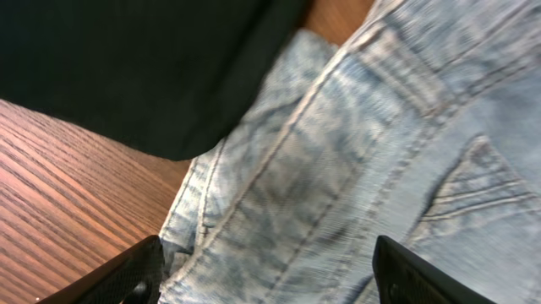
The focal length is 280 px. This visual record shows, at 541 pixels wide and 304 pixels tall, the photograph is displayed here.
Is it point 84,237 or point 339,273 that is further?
point 339,273

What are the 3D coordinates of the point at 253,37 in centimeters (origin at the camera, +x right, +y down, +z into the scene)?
(-0.9, -5.7, 13.6)

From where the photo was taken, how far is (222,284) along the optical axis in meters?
0.160

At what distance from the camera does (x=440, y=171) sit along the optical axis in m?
0.170

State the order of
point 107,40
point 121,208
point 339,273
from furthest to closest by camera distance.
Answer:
point 339,273 → point 121,208 → point 107,40

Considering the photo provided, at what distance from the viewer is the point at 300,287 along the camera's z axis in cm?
16.9

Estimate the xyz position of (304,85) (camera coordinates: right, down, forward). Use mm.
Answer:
(18, -36, 147)

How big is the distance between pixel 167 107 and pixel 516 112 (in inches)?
8.12

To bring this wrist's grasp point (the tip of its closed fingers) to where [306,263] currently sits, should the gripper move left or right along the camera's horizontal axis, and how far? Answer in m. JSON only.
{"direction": "right", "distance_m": 0.022}

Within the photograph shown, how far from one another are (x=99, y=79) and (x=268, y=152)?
0.089 m

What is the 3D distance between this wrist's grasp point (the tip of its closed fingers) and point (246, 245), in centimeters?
6.8

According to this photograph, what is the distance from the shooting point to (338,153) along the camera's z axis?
0.514 feet

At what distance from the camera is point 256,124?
0.148 metres

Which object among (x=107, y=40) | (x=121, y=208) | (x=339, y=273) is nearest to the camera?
(x=107, y=40)

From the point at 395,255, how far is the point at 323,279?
0.102 meters

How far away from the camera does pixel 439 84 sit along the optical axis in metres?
0.158

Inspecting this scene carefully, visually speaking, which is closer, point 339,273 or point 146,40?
point 146,40

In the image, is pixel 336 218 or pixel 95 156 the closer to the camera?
pixel 95 156

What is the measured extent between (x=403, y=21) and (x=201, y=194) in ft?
0.473

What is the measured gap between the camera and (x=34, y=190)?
138 mm

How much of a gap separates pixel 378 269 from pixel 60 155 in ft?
0.503

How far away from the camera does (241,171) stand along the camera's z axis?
0.494ft

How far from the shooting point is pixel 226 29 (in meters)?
0.131

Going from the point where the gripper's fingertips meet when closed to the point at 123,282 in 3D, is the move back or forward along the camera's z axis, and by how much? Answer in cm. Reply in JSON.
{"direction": "back", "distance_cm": 2.5}

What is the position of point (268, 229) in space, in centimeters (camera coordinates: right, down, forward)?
(-0.2, 4.4, 15.9)

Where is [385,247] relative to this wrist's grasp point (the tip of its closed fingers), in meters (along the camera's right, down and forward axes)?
(0.037, -0.004, -0.008)

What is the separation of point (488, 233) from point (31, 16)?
0.285m
